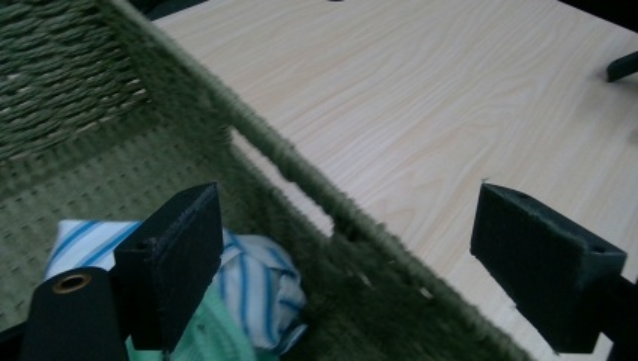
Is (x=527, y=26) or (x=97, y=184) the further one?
(x=527, y=26)

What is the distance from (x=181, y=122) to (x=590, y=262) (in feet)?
0.819

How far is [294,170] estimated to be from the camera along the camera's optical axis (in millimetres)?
130

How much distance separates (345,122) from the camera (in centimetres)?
30.6

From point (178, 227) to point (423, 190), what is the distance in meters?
0.228

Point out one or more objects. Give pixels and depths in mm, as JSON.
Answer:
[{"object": "striped cloth", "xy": [259, 283], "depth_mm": 180}, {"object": "basket", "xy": [316, 196], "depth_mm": 127}]

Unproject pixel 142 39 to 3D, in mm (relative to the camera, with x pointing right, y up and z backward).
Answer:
(-102, 82, -189)

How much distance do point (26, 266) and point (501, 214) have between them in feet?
0.890

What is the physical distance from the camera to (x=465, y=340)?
10.5 cm

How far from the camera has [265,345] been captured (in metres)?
0.160

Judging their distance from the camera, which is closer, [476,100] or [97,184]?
[97,184]

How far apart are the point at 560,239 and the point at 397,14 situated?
1.405 feet

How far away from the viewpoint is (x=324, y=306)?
20.7 centimetres

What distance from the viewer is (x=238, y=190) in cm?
23.2

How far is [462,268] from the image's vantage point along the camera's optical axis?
23.2cm

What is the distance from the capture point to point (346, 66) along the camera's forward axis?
35.4 centimetres

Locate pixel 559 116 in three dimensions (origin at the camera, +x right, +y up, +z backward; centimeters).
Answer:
(24.8, 6.5, -33.1)

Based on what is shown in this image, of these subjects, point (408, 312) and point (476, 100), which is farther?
point (476, 100)
